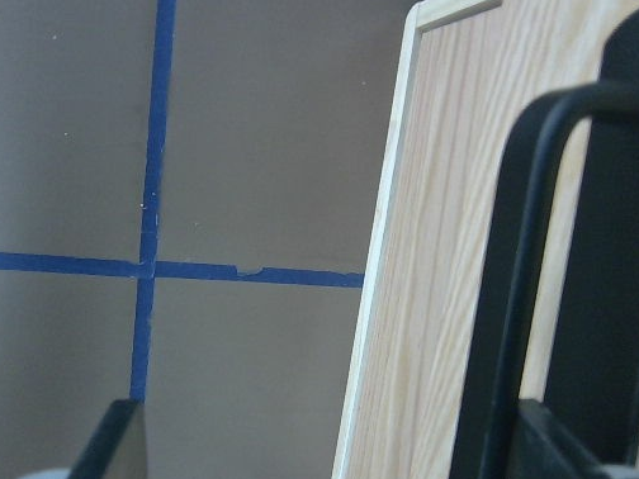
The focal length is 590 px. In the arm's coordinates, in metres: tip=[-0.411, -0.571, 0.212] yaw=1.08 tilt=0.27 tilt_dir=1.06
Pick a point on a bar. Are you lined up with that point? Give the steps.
Bar: pixel (516, 319)
Going straight down, the gripper lands at: (212, 266)
Gap right in the picture ≈ 0.038 m
Gap up in the picture ≈ 0.031 m (measured parallel to the ground, though from here the point appears below the landing spot)
Picture right, in the arm's axes = (cos(yaw), sin(yaw)) = (cos(1.08), sin(1.08)) = (0.471, 0.882)
Picture up, in the arm's axes = (-sin(yaw), cos(yaw)) = (-0.882, 0.471)
Move = gap right × picture right + gap up × picture up = 0.038 × (0.471, 0.882) + 0.031 × (-0.882, 0.471) = (-0.009, 0.048) m
New position = tip + move = (-0.411, -0.571) + (-0.009, 0.048) = (-0.420, -0.523) m
Length of the move = √((-0.009)² + 0.048²) = 0.049 m
Lined up (within 0.02 m)? 0.049 ≥ 0.02, so no
